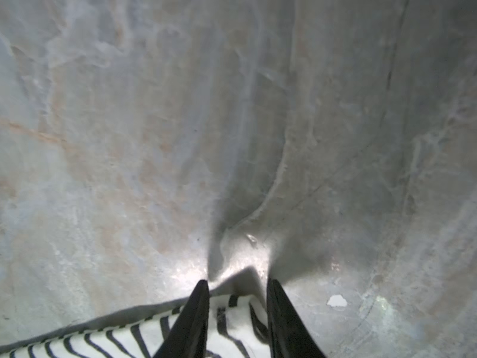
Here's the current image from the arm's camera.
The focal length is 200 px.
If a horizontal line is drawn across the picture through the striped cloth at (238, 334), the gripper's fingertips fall above it.
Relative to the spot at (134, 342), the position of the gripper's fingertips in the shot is higher.
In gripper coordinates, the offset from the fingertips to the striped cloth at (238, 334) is 0.2 cm to the right, 1.7 cm down and 0.9 cm back.
